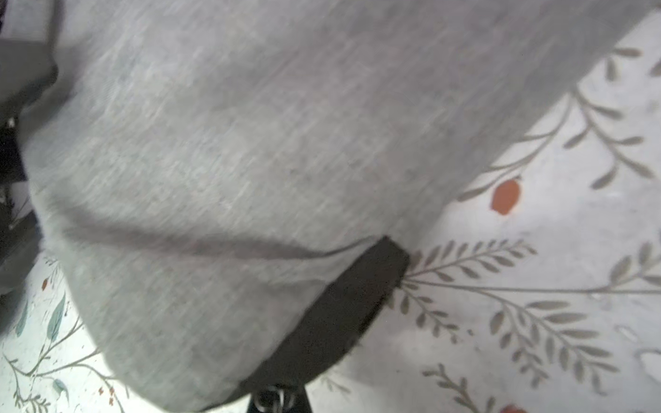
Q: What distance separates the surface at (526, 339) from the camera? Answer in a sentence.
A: Measured from the camera, the surface at (526, 339) is 10.2 centimeters away.
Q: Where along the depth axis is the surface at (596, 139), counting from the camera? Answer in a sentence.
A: Looking through the camera, the surface at (596, 139) is about 10.7 centimeters away.
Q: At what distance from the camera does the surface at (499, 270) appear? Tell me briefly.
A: The depth of the surface at (499, 270) is 10.8 centimeters.
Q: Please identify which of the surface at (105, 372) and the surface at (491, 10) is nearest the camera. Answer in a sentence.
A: The nearer to the camera, of the surface at (105, 372) and the surface at (491, 10), is the surface at (491, 10).
